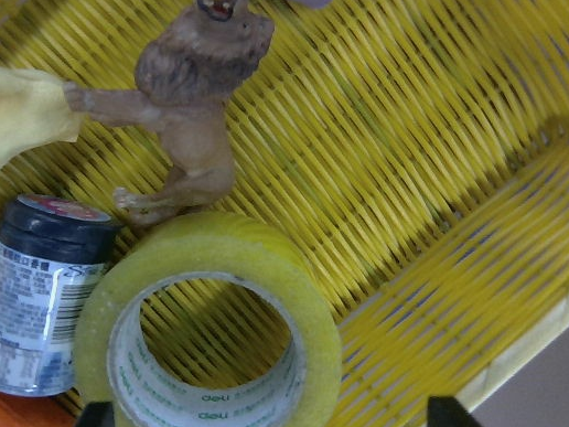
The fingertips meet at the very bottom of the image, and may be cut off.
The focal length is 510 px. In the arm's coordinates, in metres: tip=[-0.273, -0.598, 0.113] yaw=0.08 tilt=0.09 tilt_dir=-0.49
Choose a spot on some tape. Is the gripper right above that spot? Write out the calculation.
Tape: at (206, 347)
Spot straight below the gripper: (238, 310)
Offset right in the picture: about -0.017 m
Offset up in the picture: about -0.020 m
Picture right, in the arm's axes = (cos(yaw), sin(yaw)) = (cos(0.08), sin(0.08)) = (0.997, 0.080)
Picture up, in the arm's axes = (-sin(yaw), cos(yaw)) = (-0.080, 0.997)
Move = offset right * picture right + offset up * picture up = -0.017 * (0.997, 0.080) + (-0.020) * (-0.080, 0.997) = (-0.015, -0.021) m
New position = tip + move = (-0.273, -0.598) + (-0.015, -0.021) = (-0.288, -0.619) m
Distance to move = sqrt((-0.015)^2 + (-0.021)^2) = 0.026 m
Lined up (within 0.02 m)? 0.026 >= 0.02, so no
